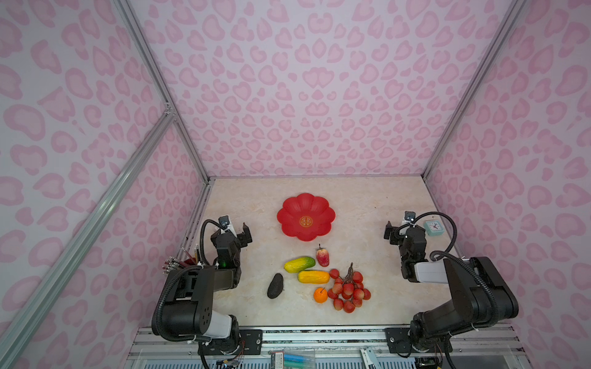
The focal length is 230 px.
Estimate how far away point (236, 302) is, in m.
0.833
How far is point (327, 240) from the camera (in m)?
0.989
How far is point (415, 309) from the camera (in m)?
0.817
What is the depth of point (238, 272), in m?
0.719
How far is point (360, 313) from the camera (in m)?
0.805
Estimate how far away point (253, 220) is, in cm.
107.3
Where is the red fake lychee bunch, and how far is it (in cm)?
(347, 293), 79.7 cm
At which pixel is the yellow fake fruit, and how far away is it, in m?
(305, 277), 0.852 m
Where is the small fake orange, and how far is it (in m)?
(320, 295), 0.810 m
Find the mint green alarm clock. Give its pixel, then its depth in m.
(433, 228), 1.001 m
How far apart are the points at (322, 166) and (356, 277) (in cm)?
61.1
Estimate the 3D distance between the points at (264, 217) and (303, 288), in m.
0.370
